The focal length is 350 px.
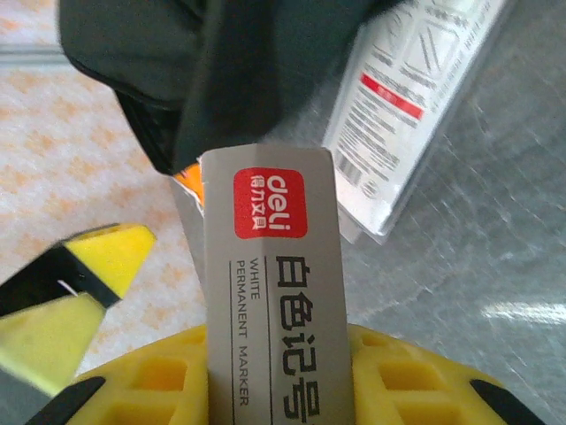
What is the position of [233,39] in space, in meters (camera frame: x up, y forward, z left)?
(0.090, 0.182, 0.028)

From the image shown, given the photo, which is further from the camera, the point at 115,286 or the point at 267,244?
the point at 115,286

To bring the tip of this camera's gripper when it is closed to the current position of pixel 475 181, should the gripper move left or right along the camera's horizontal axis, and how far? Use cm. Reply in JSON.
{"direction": "right", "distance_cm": 10.6}

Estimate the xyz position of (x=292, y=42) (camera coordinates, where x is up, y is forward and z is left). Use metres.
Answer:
(0.097, 0.199, -0.003)

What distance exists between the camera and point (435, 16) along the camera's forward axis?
0.182 metres

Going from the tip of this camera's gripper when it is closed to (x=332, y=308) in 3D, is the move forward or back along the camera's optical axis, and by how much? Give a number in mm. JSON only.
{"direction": "back", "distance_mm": 20}

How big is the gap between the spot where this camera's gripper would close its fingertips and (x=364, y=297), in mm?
219

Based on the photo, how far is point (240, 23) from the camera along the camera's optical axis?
0.175 metres

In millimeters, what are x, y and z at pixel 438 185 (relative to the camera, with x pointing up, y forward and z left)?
(15, 214, -94)

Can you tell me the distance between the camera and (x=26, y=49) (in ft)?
2.380

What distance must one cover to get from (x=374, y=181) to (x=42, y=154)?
2.493ft

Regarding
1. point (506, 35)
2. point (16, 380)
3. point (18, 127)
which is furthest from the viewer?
point (18, 127)

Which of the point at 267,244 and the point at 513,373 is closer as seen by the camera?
the point at 267,244

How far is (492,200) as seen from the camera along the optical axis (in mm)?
188

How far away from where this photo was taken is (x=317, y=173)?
79 millimetres

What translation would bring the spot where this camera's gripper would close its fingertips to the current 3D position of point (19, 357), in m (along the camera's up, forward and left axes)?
(-0.024, 0.045, 0.108)

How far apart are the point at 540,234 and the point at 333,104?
16.5 cm

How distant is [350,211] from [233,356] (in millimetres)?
211

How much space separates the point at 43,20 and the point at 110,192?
0.359 m

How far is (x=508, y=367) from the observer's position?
0.666ft

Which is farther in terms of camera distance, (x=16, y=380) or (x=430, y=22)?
(x=430, y=22)

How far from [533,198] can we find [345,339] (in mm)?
152

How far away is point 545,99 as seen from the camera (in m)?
0.157

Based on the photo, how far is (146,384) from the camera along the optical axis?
2.66 inches

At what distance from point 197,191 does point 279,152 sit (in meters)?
0.483

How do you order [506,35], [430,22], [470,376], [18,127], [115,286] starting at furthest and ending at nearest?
[18,127] > [115,286] > [430,22] > [506,35] > [470,376]

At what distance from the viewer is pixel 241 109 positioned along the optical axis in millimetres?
252
